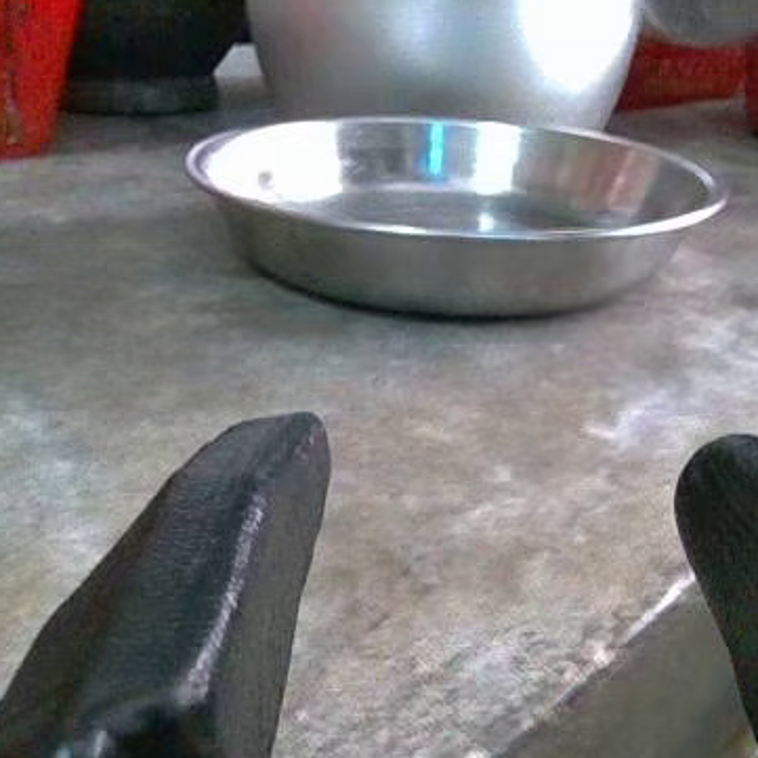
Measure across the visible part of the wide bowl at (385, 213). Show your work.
True span ≈ 12.6 cm
Endpoints: (220, 204), (684, 231)
Span in pixels = √((684 − 220)² + (231 − 204)²) = 465 px
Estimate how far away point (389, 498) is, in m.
0.155
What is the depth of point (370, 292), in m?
0.227
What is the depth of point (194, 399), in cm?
18.4
